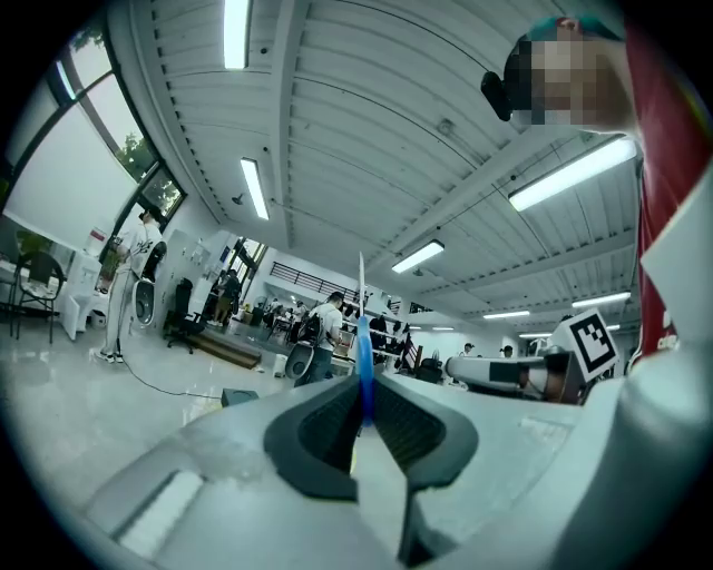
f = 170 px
**Question:** Point column 328, row 238 — depth in feet? Number only.
**Answer:** 10.5

**Question:** distance point column 513, row 263 and point column 328, row 238
(Unit: feet) Number only.
**Answer:** 10.9

**Question:** Guess how far point column 320, row 334 is from the lens. (Unit: feet) Number only.
**Answer:** 6.5

**Question:** distance from camera to point column 248, row 377 in feet? Number only.
**Answer:** 7.1

**Question:** In this picture, how far from the camera is point column 513, row 263 in feet? Number only.
**Answer:** 7.1

**Question:** From the camera's viewpoint, is point column 299, row 276 closer in than point column 246, row 155?
**Answer:** nope

**Question:** Report the depth value at point column 464, row 209. (Unit: feet) Number only.
**Answer:** 5.5

**Question:** Calculate the distance from point column 299, row 276 to point column 246, row 155. (Unit: feet) Number only.
**Answer:** 12.4

